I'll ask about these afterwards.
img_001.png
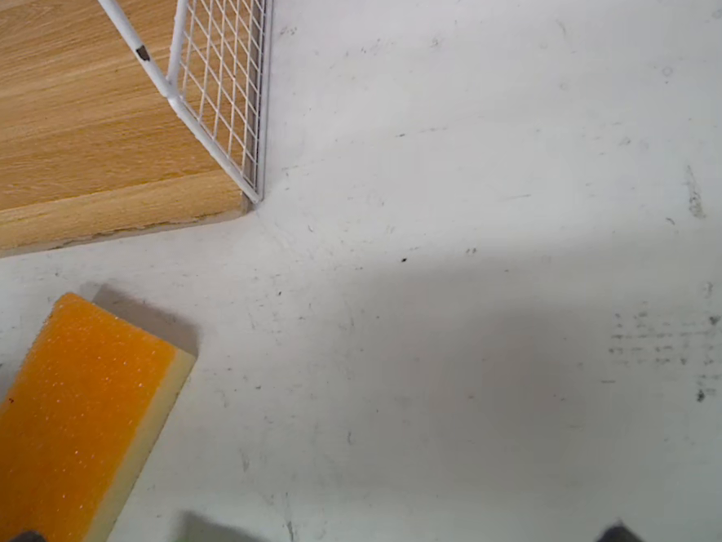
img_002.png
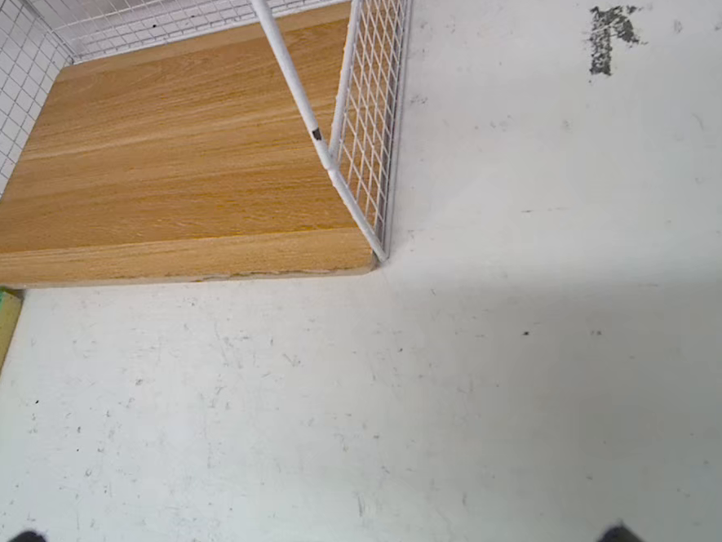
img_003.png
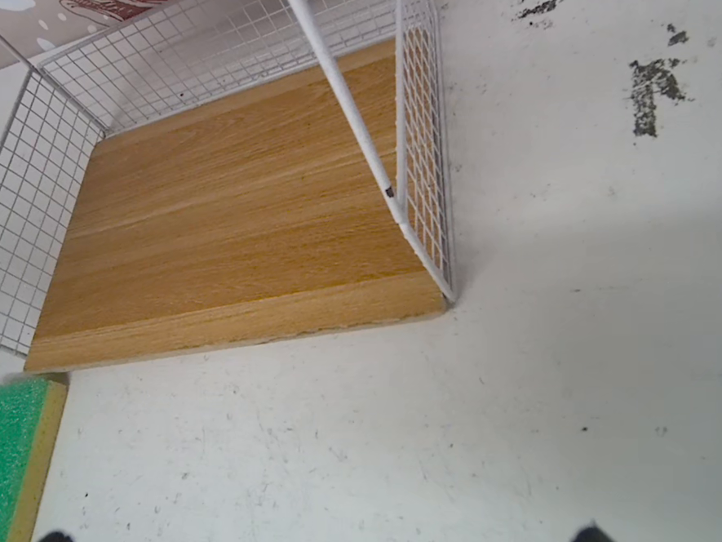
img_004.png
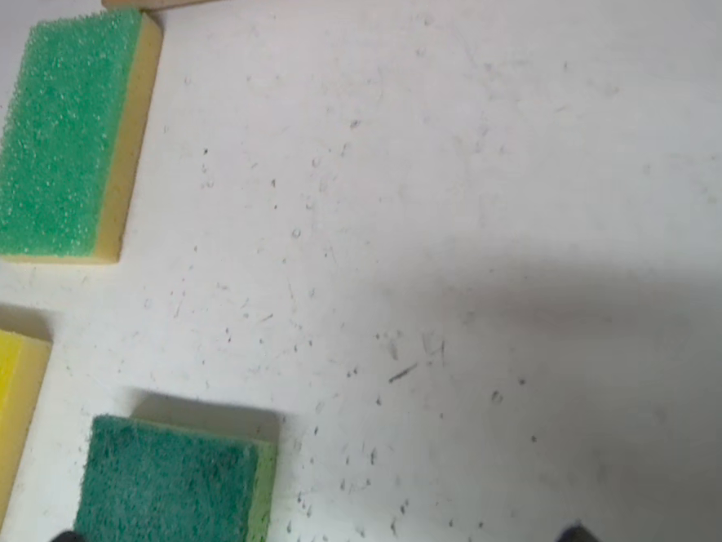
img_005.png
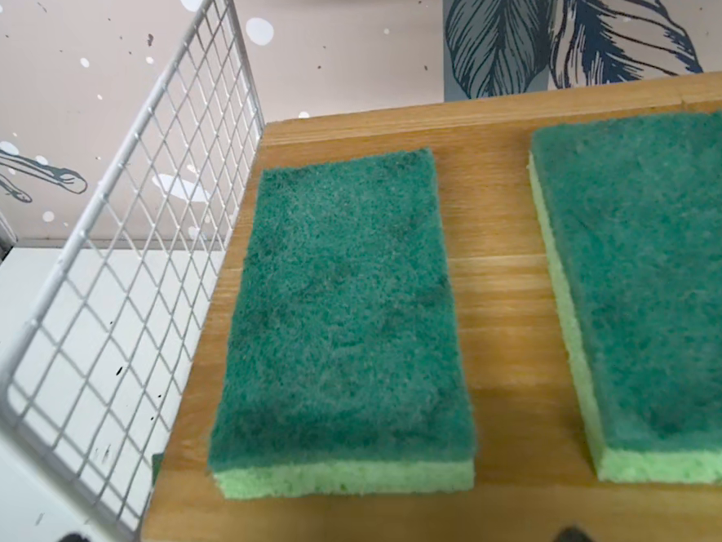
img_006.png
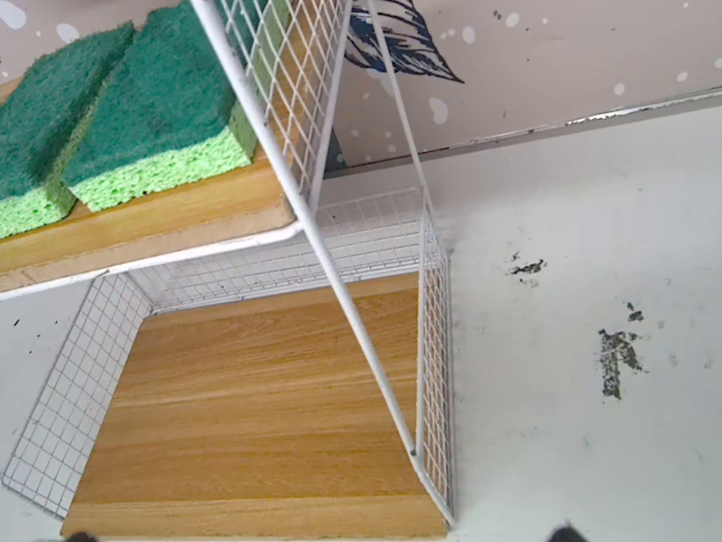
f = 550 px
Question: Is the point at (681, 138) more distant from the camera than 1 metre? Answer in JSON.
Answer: {"estimate": false}

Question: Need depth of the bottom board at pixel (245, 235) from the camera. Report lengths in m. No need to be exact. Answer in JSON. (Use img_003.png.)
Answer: {"estimate_m": 0.34}

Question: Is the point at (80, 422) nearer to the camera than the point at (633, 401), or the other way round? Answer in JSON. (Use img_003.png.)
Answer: {"estimate": "point at (633, 401)"}

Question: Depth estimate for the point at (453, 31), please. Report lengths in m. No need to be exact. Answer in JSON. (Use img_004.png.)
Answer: {"estimate_m": 0.22}

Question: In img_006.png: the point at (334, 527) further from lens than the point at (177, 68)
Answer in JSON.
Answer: {"estimate": true}

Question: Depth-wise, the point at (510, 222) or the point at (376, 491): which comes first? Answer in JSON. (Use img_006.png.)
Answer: {"estimate": "point at (376, 491)"}

